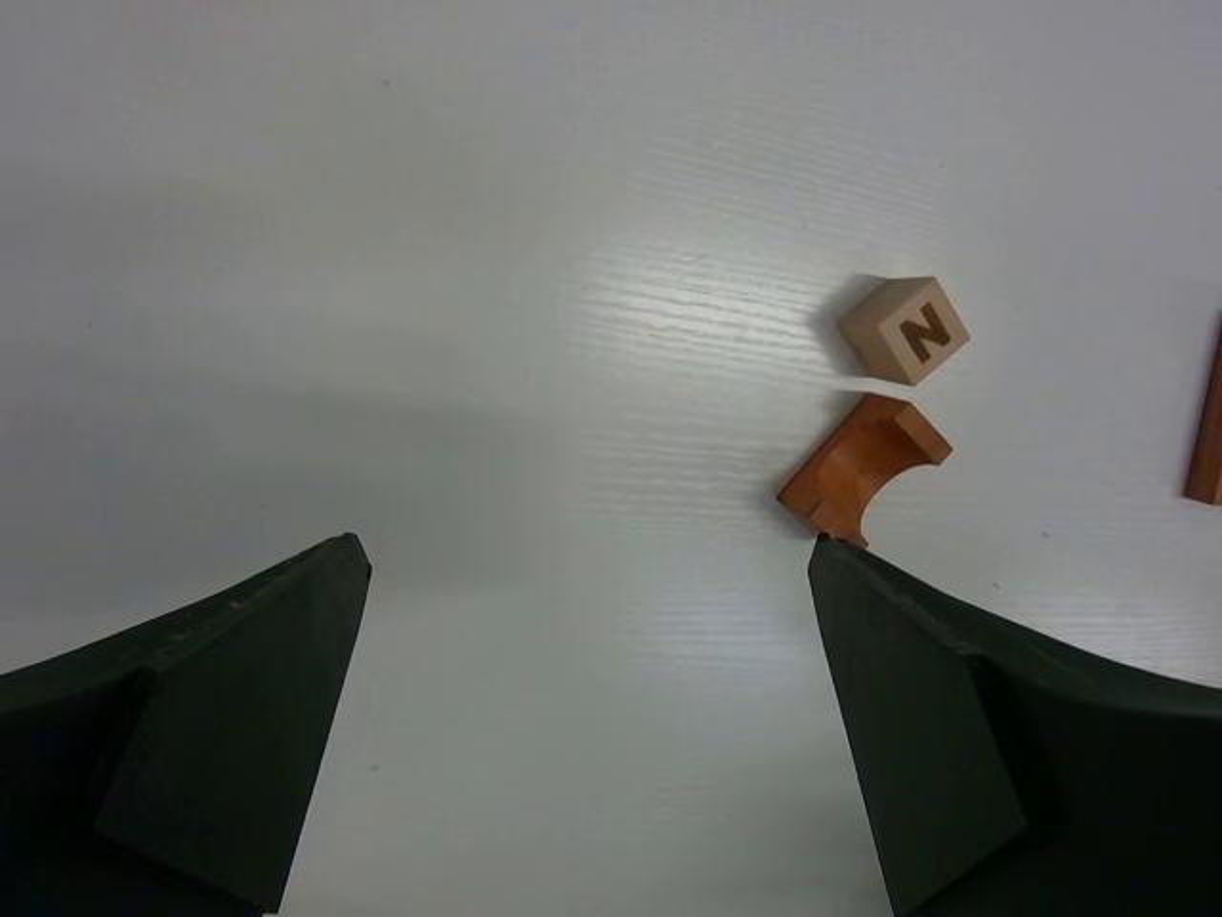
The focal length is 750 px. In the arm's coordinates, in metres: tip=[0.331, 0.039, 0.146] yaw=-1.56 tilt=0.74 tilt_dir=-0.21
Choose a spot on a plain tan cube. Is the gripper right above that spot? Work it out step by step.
Plain tan cube: at (905, 329)
Going straight down, the gripper lands at: (526, 452)
Error right in the image ~ 0.139 m
Error up in the image ~ 0.045 m
Image right, in the arm's axes = (cos(yaw), sin(yaw)) = (cos(-1.56), sin(-1.56)) = (0.011, -1.000)
Image up, in the arm's axes = (-sin(yaw), cos(yaw)) = (1.000, 0.011)
Move = error right * image right + error up * image up = 0.139 * (0.011, -1.000) + 0.045 * (1.000, 0.011) = (0.047, -0.139) m
Goal = tip + move = (0.331, 0.039) + (0.047, -0.139) = (0.378, -0.100) m
Distance to move = sqrt(0.047**2 + (-0.139)**2) = 0.147 m
Lined up (within 0.02 m)? 0.147 >= 0.02, so no
